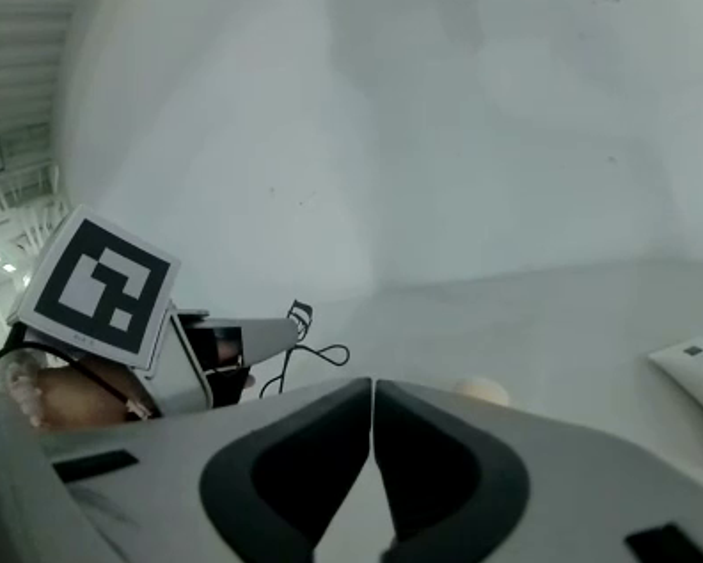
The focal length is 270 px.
- what is distance of the spot at x=146, y=171 to the camera
Report lengths in mm. Format: JSON
- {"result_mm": 663}
- what is distance of the spot at x=481, y=171 to the camera
Report lengths in mm. Format: JSON
- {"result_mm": 279}
- From the camera, how far is the spot at x=277, y=256? Report lengths in mm. Format: JSON
- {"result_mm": 507}
- What's the depth to the spot at x=190, y=137? Report lengths in mm. Format: JSON
- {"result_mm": 501}
- distance from camera to the spot at x=180, y=386? Report lengths in mm. Format: JSON
- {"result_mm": 121}
